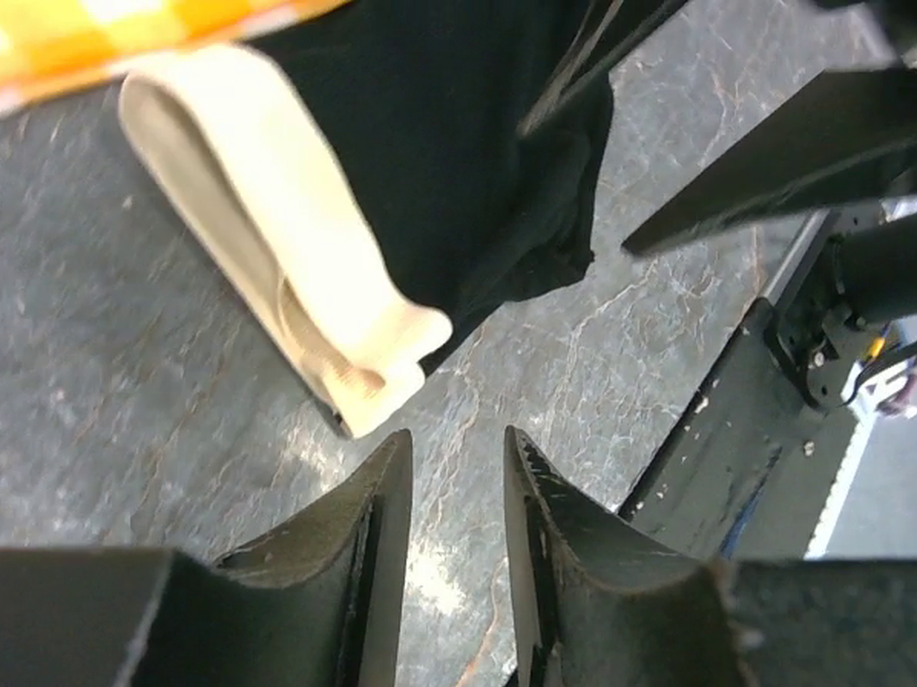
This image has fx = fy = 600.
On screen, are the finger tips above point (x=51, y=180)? No.
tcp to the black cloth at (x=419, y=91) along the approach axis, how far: Around 15.7 cm forward.
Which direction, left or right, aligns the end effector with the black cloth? Left for the black cloth.
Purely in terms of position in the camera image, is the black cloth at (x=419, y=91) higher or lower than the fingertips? In the camera image, the black cloth at (x=419, y=91) appears higher than the fingertips.
